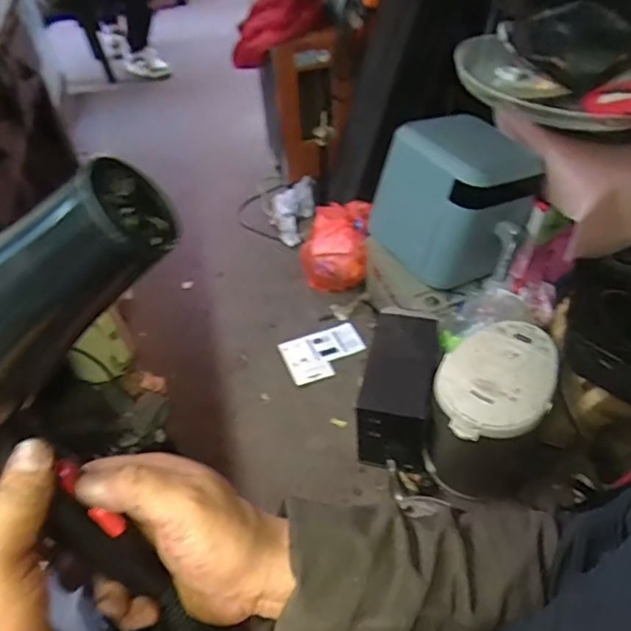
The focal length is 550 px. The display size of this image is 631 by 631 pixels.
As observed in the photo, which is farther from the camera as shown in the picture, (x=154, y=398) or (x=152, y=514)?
(x=154, y=398)

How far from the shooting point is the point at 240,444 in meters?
1.326

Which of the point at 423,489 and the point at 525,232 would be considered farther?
the point at 525,232

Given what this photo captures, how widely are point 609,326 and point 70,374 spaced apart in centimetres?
123.7

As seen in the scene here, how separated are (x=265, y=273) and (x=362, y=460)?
0.681 m

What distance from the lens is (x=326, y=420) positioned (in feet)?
4.581

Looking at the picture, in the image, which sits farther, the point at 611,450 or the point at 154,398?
the point at 154,398

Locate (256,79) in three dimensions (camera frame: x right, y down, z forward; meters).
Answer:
(-0.274, -1.096, 2.558)

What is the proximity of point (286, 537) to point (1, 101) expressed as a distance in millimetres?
1096

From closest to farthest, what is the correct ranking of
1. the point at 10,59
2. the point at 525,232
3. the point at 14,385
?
the point at 14,385 < the point at 10,59 < the point at 525,232

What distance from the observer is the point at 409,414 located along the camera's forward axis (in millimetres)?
1110

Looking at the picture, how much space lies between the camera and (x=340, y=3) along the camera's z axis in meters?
1.760

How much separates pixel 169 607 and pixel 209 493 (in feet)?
0.269

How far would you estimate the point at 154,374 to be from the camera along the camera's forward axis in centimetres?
148.2

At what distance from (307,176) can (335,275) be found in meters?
0.475

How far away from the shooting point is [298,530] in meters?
0.332

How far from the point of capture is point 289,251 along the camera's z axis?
1.741 meters

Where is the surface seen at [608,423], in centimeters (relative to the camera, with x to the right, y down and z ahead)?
(60.6, 22.3, 114.1)

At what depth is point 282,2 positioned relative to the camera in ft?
5.691

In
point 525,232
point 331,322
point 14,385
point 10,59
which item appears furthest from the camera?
point 331,322

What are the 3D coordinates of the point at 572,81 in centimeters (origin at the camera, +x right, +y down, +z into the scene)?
(64.4, -58.7, 138.3)

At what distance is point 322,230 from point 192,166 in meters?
0.605

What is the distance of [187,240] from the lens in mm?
1731
